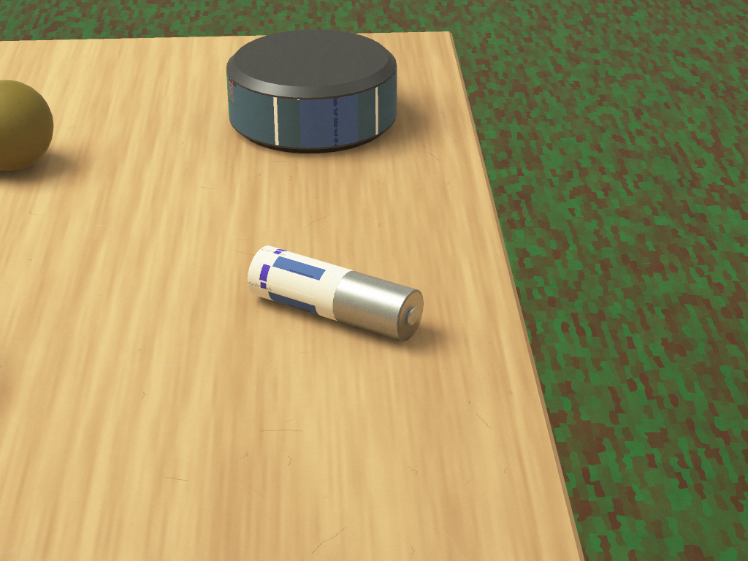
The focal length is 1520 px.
In the depth comparison of the can at [312, 90] and the battery at [336, 293], the closer one is the battery.
The distance of the can at [312, 90] from the battery at [336, 293] is about 163 mm.
The camera sees pixel [297, 62] at a depth of 750 mm.
From the lens, pixel [429, 28] is about 3555 mm away.
The distance from the camera to pixel [533, 377] comes out to 569 mm.
The vector from pixel [297, 62] to pixel [479, 106] has a length of 2433 mm.
distance from pixel [288, 63] to pixel [429, 28] is roughly 2852 mm
